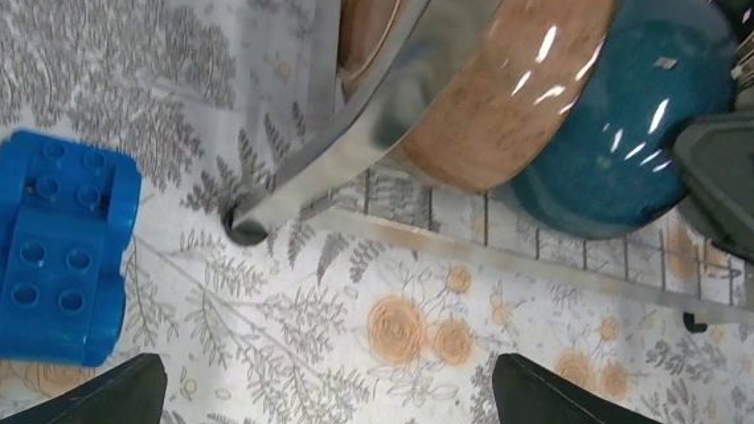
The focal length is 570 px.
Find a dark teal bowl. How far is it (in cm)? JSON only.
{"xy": [599, 183], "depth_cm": 24.0}
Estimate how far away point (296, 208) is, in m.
0.24
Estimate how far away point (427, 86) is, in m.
0.16
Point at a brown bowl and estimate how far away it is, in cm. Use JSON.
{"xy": [487, 126], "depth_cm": 20.7}
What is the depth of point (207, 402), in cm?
27.3
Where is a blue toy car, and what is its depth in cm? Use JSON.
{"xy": [42, 305], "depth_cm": 21.2}
